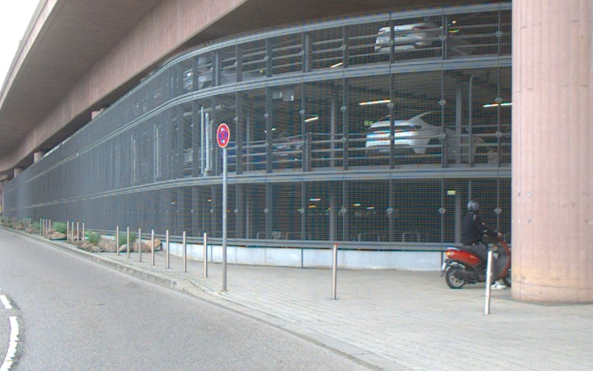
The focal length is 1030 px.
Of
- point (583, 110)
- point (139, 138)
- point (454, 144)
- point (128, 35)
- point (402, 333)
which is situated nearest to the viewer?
point (402, 333)

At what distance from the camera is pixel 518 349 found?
10.9 metres

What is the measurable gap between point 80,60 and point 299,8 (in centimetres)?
3081

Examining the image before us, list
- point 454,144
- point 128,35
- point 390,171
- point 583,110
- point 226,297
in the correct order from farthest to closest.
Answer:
point 128,35, point 454,144, point 390,171, point 226,297, point 583,110

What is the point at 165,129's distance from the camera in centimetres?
3641

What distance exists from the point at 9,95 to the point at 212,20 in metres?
47.4

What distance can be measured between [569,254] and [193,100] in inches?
723

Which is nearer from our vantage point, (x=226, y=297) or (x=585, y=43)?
(x=585, y=43)

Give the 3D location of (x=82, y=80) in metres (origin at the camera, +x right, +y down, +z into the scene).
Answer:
(-14.10, -6.62, 68.05)

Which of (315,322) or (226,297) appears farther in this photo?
(226,297)

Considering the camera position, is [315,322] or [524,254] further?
[524,254]

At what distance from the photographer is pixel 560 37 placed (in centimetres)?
1699

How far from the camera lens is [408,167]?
1054 inches

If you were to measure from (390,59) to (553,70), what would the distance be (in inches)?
397

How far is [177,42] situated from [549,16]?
25918 millimetres

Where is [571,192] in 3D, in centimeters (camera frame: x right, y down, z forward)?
(447, 11, 1685)

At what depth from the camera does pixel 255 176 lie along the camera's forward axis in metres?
29.9

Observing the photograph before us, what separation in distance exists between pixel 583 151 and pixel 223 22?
809 inches

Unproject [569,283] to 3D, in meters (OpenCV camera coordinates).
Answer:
(4.45, 1.53, 16.79)

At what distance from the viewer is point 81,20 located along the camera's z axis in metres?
49.2

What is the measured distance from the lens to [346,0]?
31866mm

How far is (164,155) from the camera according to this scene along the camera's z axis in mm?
36582

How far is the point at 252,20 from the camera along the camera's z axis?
3499 centimetres
